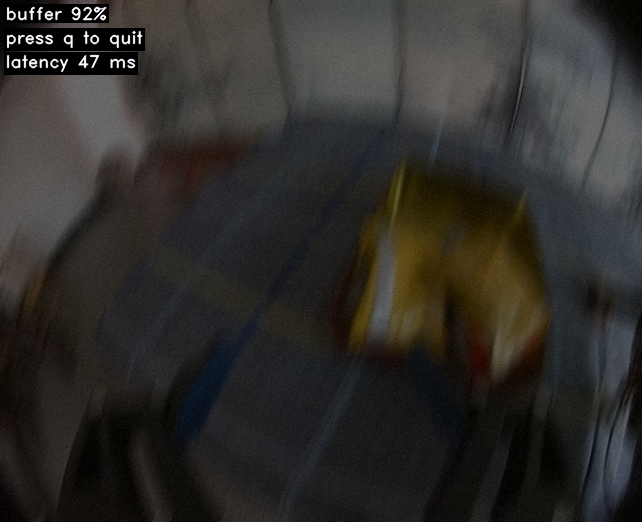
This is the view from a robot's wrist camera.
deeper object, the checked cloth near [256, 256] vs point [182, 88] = Point [182, 88].
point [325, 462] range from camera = 144 mm.
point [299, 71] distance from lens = 818 mm.
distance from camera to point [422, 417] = 158 mm.
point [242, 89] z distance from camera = 965 mm.
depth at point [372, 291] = 163 mm.
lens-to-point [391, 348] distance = 151 mm.
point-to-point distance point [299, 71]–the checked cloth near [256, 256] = 1022 mm.
